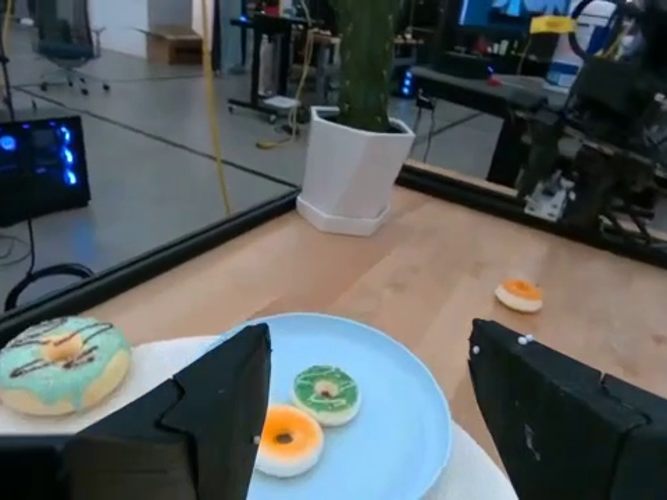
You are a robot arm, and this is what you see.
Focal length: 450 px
Query: If a spotlight sweeping sideways lit the yellow-iced donut @ (520, 296) first and then the green-iced donut @ (325, 395), which way was it moving, right or left?
Result: left
Query: Would a right-to-left scan of this photo reach the green-iced donut @ (325, 395) before the yellow-iced donut @ (520, 296)?
Result: no
Query: If a depth map placed the yellow-iced donut @ (520, 296) at the distance where the green-iced donut @ (325, 395) really is, would the mapped distance for the yellow-iced donut @ (520, 296) be too high or too low?
Result: too low
